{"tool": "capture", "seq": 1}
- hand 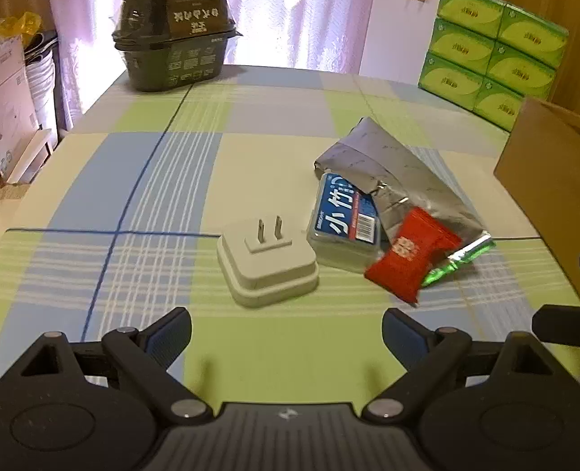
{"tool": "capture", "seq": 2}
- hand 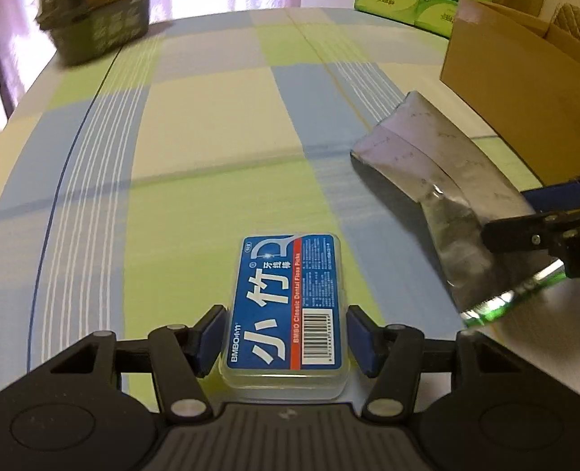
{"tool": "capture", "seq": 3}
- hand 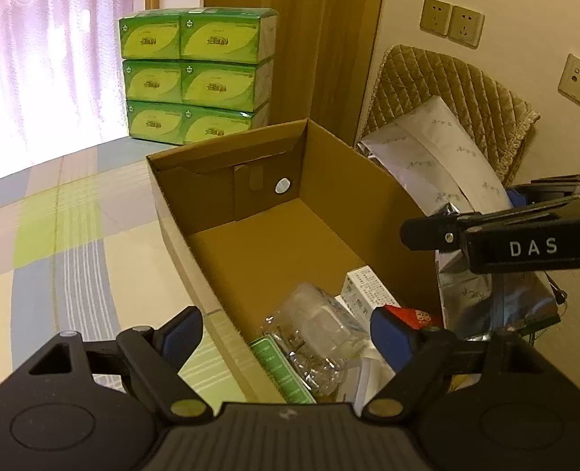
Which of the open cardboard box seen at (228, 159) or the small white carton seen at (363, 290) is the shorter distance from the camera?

small white carton

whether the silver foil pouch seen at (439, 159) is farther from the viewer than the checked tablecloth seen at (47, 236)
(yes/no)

no

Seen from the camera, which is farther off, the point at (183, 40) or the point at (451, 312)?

point at (183, 40)

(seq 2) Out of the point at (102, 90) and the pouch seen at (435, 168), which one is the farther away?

point at (102, 90)

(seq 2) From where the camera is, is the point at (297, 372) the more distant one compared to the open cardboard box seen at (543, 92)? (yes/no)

no

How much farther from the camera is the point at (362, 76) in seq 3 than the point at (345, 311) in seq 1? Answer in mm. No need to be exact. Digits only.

646

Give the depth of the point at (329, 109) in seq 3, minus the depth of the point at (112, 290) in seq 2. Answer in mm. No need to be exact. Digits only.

706

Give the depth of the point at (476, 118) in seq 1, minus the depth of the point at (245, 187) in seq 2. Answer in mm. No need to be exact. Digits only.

311

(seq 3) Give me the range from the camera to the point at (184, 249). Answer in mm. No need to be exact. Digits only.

252

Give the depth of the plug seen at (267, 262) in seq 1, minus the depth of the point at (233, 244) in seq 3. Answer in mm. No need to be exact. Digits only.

-201

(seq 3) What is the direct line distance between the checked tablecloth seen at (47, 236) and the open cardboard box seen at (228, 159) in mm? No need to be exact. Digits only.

291

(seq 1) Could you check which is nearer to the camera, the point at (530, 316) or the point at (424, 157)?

point at (530, 316)

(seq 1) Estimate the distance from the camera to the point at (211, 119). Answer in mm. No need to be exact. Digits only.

407

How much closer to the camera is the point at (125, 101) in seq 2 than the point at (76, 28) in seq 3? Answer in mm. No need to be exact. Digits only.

620

